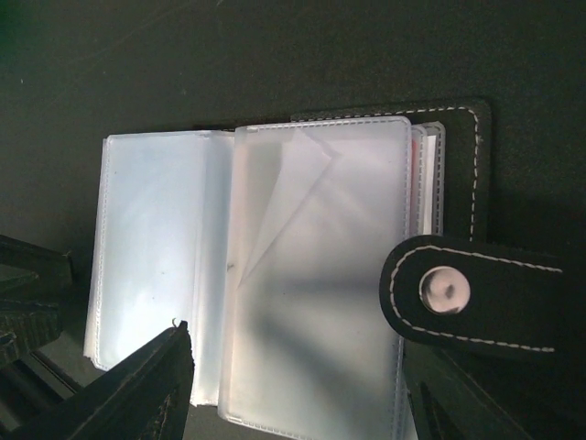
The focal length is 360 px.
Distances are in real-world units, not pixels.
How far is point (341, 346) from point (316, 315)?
0.011 meters

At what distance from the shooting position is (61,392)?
0.181 metres

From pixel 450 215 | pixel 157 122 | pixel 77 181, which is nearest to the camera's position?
pixel 450 215

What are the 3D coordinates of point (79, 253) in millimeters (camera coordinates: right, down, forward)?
(-102, 16, 173)

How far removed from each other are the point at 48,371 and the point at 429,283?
20.4cm

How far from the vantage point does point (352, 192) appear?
10.0 cm

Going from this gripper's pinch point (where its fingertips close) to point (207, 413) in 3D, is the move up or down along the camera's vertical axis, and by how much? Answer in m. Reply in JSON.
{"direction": "down", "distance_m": 0.038}

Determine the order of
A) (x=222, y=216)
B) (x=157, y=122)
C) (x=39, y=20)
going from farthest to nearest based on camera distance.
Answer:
1. (x=39, y=20)
2. (x=157, y=122)
3. (x=222, y=216)

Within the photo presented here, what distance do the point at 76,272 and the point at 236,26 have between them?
13.6 centimetres

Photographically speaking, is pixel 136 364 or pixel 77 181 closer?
pixel 136 364

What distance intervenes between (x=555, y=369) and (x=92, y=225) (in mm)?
181

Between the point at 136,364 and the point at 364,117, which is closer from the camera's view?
the point at 136,364

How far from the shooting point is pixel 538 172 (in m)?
0.087

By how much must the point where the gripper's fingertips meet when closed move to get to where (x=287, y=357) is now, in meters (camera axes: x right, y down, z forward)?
(-0.003, 0.008, 0.014)

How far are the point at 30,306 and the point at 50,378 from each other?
0.072 meters

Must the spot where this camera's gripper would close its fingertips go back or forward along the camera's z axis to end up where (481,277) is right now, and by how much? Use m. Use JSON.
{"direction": "back", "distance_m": 0.027}

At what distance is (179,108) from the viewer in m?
0.146

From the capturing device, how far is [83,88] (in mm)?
178

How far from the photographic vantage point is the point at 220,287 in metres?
0.121

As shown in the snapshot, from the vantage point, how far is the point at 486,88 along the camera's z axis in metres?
0.094

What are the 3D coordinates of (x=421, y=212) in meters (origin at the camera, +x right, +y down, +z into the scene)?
(0.036, -0.002, 0.096)

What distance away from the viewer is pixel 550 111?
87 millimetres

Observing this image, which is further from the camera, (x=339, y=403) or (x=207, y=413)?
(x=207, y=413)

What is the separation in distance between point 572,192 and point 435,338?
0.051 meters

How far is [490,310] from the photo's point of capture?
6.8 cm

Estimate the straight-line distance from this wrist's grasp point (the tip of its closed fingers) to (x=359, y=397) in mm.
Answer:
23

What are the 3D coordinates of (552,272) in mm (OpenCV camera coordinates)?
(49, 10, 66)
